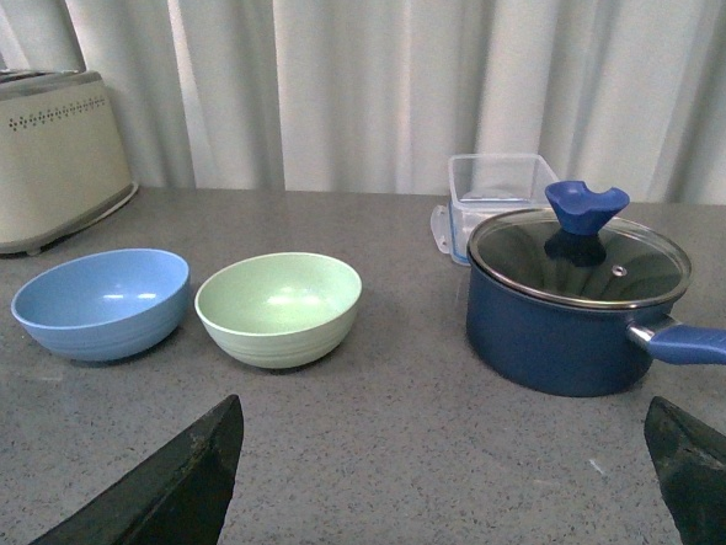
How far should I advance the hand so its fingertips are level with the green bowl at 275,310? 31.4 cm
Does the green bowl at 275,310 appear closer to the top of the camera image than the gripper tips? yes
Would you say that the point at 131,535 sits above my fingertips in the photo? no
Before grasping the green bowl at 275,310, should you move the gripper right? no
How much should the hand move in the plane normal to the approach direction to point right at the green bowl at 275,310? left by 12.1 cm, down by 16.9 cm
